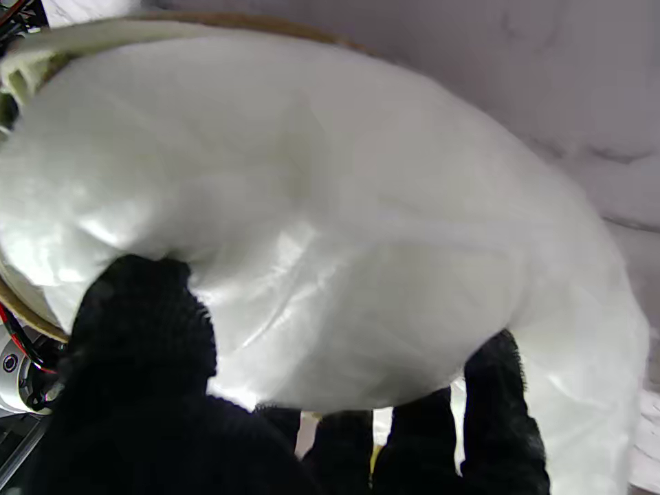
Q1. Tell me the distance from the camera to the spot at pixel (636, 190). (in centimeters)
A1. 12.8cm.

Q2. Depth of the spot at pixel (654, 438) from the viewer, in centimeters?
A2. Its depth is about 28.4cm.

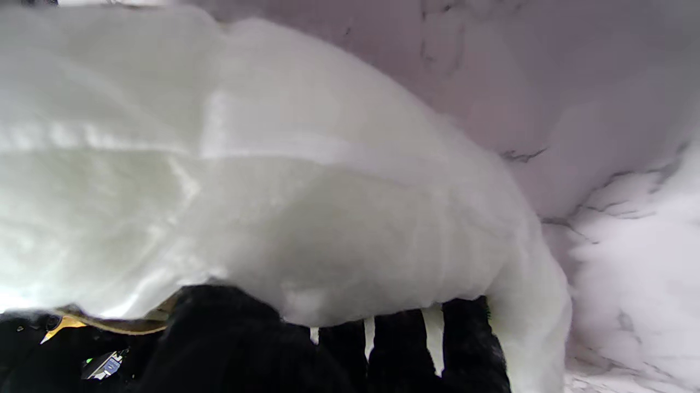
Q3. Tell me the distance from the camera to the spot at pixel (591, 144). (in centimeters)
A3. 10.6cm.

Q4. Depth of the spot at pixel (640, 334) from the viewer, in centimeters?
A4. Its depth is about 14.7cm.

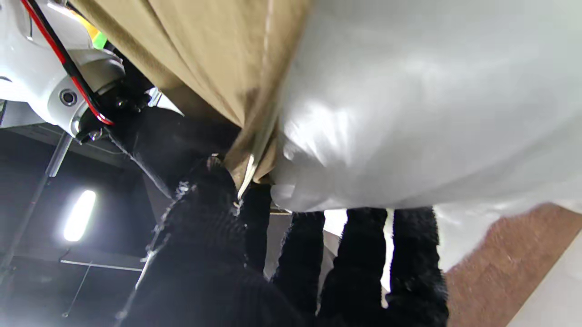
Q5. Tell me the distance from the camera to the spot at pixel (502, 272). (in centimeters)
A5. 37.2cm.

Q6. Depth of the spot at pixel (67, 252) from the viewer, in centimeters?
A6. Its depth is about 267.6cm.

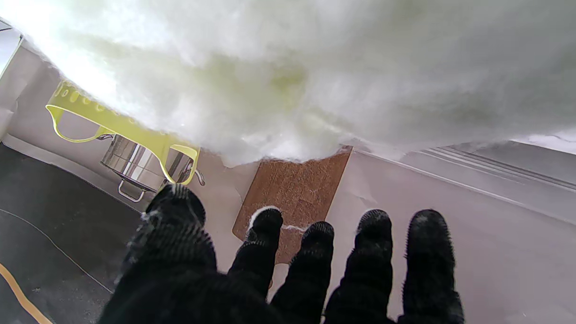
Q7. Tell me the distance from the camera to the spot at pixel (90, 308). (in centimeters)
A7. 54.3cm.

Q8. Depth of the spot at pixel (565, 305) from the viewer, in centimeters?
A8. Its depth is about 35.5cm.

